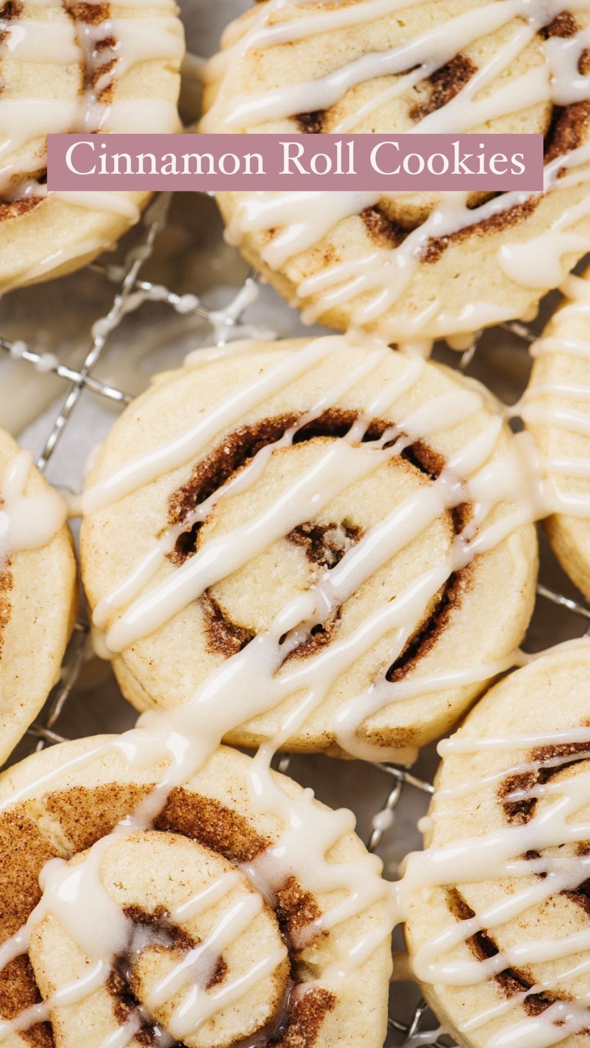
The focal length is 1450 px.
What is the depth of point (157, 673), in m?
0.22
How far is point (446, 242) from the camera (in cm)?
22.6
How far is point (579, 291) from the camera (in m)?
0.23
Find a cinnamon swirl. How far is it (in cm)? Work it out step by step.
Location: (308, 544)
Edges: (85, 516), (532, 576)
Size in pixels = √((532 - 85)² + (576 - 516)²) = 451 px
Real size ≈ 6.8 cm
Distance = focal length × real size / size in pixels = 1450 × 6.8 / 451 = 21.9 cm
